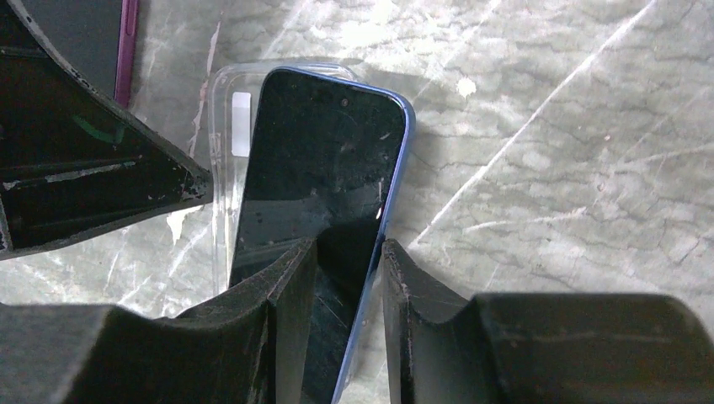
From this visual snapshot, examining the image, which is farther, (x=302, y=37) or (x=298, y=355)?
(x=302, y=37)

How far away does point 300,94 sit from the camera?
5.83 inches

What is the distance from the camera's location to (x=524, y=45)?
0.450ft

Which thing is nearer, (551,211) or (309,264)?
(309,264)

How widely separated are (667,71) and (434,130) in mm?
83

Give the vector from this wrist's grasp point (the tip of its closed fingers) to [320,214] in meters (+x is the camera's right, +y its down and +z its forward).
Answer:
(-0.012, -0.013, 0.003)

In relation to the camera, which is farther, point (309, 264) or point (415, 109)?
point (415, 109)

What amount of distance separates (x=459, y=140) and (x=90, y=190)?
0.14 metres

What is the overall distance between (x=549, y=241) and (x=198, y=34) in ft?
0.60

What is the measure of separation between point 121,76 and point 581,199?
0.716ft

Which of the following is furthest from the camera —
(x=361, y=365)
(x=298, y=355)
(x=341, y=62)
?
(x=361, y=365)

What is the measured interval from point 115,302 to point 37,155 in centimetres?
13.8

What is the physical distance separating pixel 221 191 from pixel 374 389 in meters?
0.12

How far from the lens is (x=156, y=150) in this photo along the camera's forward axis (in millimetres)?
144

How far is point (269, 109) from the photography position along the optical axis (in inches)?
6.09

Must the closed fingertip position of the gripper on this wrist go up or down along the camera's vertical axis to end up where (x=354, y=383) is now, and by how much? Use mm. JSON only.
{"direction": "down", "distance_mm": 73}

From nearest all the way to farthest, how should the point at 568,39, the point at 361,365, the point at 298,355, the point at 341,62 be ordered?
the point at 298,355 < the point at 568,39 < the point at 341,62 < the point at 361,365

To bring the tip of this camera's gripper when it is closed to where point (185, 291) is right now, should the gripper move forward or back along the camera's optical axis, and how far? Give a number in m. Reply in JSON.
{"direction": "forward", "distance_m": 0.053}

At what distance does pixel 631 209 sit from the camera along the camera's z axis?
0.14m

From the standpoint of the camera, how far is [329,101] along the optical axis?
0.469ft

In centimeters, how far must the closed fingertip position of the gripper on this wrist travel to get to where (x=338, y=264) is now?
1.0

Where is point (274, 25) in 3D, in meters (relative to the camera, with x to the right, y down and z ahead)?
(-0.040, -0.078, 0.162)

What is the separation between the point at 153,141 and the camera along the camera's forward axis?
143 millimetres

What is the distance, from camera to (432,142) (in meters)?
0.15

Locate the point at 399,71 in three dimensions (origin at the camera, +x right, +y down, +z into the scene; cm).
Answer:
(1.5, -5.3, 15.1)

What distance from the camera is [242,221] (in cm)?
17.0

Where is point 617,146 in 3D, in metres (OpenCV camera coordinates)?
(0.094, -0.020, 0.135)
